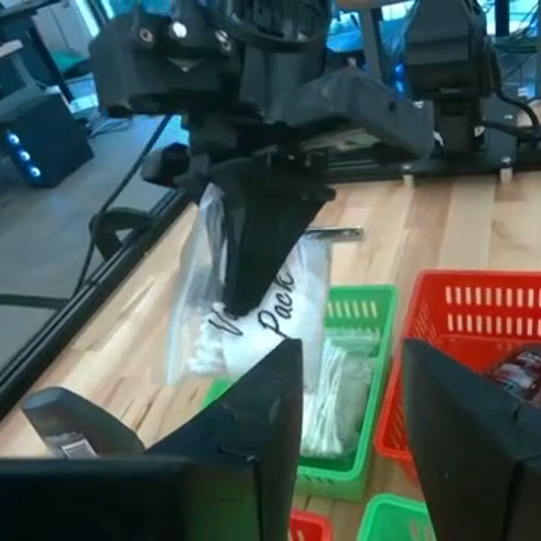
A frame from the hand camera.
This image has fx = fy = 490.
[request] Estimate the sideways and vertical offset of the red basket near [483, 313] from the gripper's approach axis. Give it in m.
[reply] right by 0.114 meters, then down by 0.094 meters
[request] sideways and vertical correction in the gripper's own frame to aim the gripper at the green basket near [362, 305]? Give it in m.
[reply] right by 0.026 meters, then down by 0.093 meters
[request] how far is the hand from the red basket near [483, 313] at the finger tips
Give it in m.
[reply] 0.277 meters
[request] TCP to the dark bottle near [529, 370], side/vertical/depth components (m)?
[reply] right by 0.123 meters, then down by 0.103 meters, then forward by 0.167 meters
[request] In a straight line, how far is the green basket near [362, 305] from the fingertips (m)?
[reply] 0.264 meters
